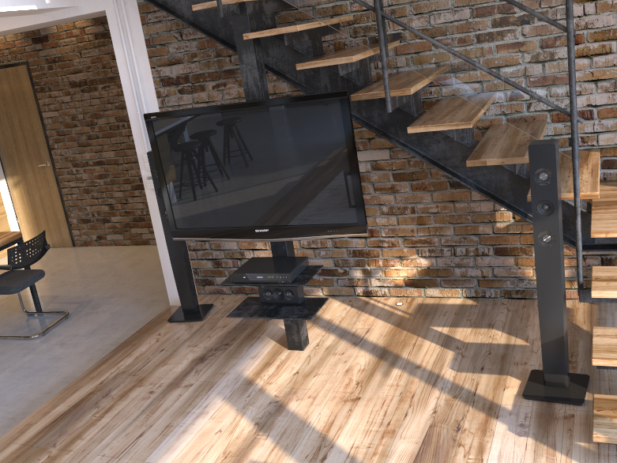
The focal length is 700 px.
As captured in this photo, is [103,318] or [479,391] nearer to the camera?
[479,391]

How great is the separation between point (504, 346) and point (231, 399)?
4.98 feet

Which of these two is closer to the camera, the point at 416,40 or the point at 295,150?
the point at 416,40

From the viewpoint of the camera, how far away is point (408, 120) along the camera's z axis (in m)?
3.85

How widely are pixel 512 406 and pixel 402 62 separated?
168cm

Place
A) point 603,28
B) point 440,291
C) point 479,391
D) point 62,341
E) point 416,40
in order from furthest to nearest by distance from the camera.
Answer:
1. point 62,341
2. point 440,291
3. point 603,28
4. point 479,391
5. point 416,40

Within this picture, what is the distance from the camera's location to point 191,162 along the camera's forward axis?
3.87 m

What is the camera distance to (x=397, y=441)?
10.5ft

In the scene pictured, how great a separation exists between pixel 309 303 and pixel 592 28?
212 centimetres

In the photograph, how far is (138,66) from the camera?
16.1ft

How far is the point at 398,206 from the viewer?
14.9 feet

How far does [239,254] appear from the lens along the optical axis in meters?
5.09

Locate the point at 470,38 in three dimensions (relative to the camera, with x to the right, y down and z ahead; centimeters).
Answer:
(71, -85, 312)

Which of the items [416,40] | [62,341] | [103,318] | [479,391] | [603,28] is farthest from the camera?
[103,318]

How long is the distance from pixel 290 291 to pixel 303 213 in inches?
19.5

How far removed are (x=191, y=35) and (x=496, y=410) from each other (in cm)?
303

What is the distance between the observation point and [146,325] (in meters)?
5.17

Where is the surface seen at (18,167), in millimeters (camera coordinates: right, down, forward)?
(-3342, -743, 7916)

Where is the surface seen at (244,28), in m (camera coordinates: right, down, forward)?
(-0.34, -1.06, 3.66)

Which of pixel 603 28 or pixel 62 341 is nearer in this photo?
pixel 603 28

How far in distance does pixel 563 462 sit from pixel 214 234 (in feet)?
6.94

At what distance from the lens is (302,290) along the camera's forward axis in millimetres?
3990

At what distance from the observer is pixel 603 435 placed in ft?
8.96
